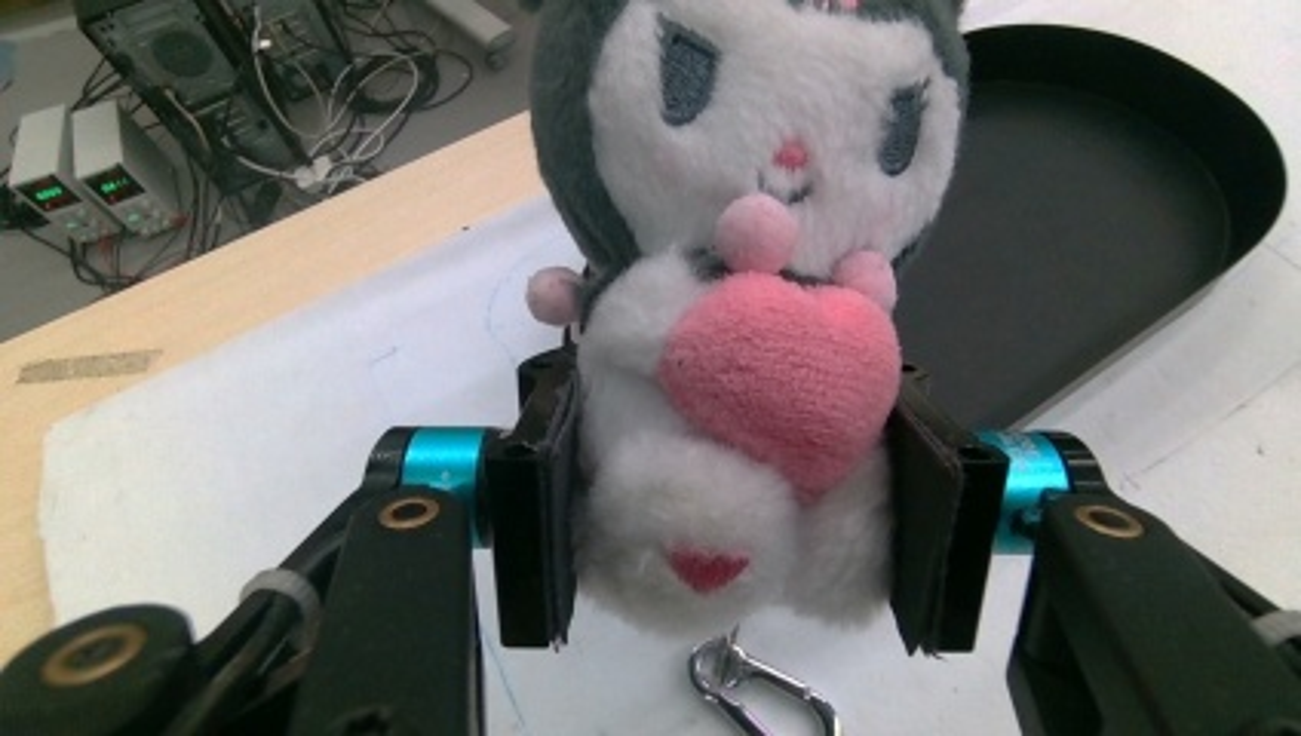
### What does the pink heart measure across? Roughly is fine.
Approx. 2 cm.

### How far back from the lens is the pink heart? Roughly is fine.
Approx. 6 cm.

